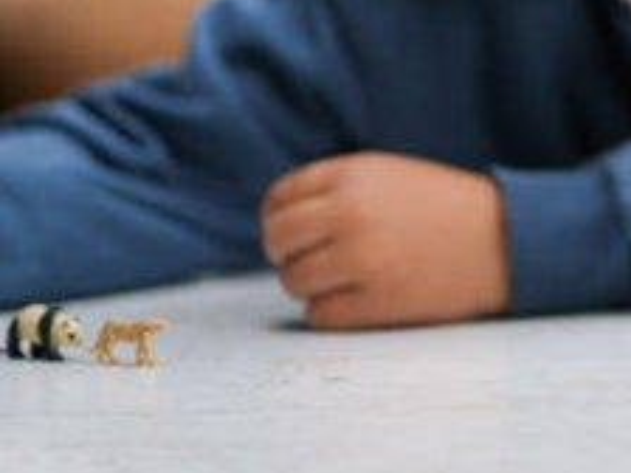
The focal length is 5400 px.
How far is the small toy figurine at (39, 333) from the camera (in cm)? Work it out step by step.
Edges: (5, 334), (83, 334)
Physical size ≈ 2.3 cm
Apparent size = 83 − 5 = 78 px
Distance from the camera = focal length × physical size / apparent size = 5400 × 2.3 / 78 = 159.2 cm
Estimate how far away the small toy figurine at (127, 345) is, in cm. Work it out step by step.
Edges: (92, 357), (165, 323)
Physical size ≈ 2.3 cm
Apparent size = √((165 − 92)² + (357 − 323)²) = 81 px
Distance from the camera = focal length × physical size / apparent size = 5400 × 2.3 / 81 = 153.3 cm
